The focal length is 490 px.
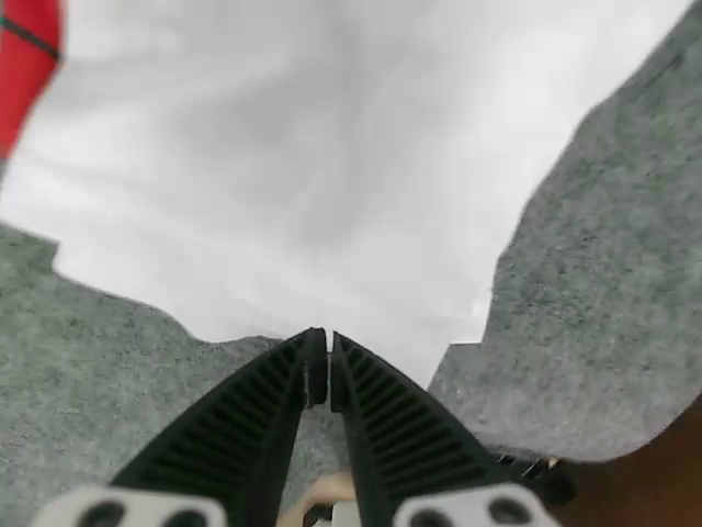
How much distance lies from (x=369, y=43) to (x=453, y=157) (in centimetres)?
5.0

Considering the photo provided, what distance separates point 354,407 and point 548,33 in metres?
0.140

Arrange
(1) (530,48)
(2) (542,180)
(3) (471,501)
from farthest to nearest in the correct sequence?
(2) (542,180) → (1) (530,48) → (3) (471,501)

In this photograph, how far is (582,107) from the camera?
180 mm

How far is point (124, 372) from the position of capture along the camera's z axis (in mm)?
245

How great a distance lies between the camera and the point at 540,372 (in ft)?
0.701

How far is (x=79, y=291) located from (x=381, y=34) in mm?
171

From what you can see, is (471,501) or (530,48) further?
(530,48)

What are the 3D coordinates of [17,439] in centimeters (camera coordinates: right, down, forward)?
(-18.8, 9.6, 26.9)

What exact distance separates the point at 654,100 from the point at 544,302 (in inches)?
3.36

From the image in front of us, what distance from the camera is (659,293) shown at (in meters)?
0.203

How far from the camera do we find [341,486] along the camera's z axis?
0.274 metres

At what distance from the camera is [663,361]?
20.7cm

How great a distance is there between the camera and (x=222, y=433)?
0.302 ft

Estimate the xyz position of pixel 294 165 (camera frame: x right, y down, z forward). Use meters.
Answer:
(-0.025, -0.037, 0.184)

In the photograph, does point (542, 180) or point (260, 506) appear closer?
point (260, 506)

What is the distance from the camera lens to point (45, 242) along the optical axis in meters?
0.214

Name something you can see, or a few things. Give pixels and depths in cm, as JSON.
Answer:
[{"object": "white shirt", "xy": [329, 165], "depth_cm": 18.6}, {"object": "red shirt", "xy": [24, 55], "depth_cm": 13.8}]
